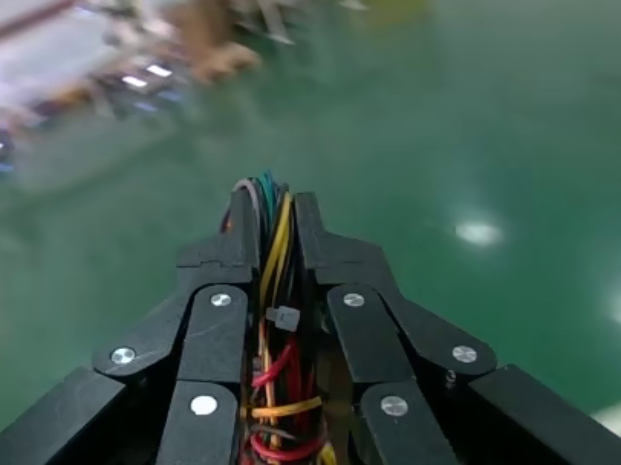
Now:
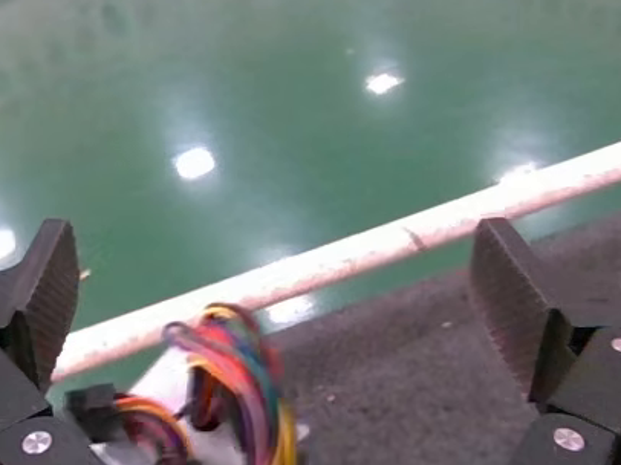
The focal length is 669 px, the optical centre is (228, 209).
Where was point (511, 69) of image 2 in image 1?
[603, 219]
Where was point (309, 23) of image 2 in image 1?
[392, 189]
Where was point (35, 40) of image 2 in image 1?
[136, 226]
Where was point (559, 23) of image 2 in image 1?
out of view
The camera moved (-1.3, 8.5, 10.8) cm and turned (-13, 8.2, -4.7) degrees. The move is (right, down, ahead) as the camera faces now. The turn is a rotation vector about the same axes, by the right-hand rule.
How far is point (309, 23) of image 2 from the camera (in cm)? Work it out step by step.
In image 1: (392, 189)
Lens distortion: small
Corrected for the turn = (392, 189) rotated by (13, -8.2, 4.7) degrees = (304, 46)
Shift in y = 46 - 23 = 23 px
Pixels from centre = 46 - 209 = -163 px
Depth = (focal length * move down - pixels from centre * move ahead) / shift = (669 * 8.5 - (-163) * 10.8) / 23 = (5686.5 - (-1760.4)) / 23 = 7446.9 / 23 = 323.8 cm
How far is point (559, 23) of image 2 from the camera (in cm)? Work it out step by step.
In image 1: out of view, so can't triangulate
Estimated depth: about 268.7 cm
